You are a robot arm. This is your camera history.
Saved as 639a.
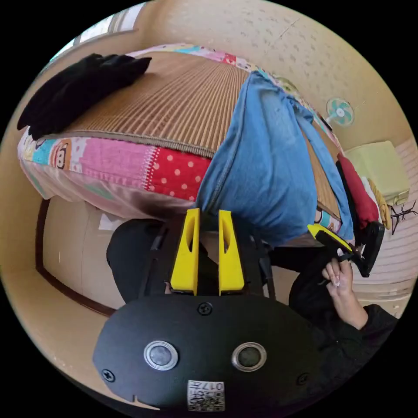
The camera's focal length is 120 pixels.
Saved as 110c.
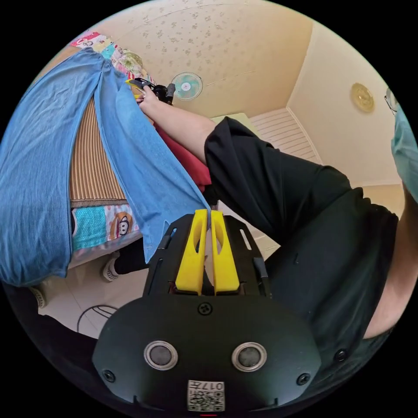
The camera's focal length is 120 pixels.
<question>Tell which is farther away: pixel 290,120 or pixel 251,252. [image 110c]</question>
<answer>I think pixel 290,120.</answer>
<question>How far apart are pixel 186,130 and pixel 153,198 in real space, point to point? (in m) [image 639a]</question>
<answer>0.105 meters</answer>
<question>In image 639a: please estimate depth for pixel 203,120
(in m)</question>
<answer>0.161 meters or so.</answer>
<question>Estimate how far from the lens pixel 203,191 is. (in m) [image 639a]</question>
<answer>Roughly 0.142 meters.</answer>
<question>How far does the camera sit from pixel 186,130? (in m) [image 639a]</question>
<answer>About 0.147 meters from the camera.</answer>
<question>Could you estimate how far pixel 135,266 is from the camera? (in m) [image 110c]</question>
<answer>The depth is 0.440 meters.</answer>
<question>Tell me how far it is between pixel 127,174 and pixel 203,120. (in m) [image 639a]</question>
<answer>About 0.138 meters, straight-line.</answer>
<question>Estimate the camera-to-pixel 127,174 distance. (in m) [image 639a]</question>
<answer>Maybe 0.126 meters.</answer>
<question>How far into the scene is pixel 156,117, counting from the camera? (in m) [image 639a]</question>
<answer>0.141 meters or so.</answer>
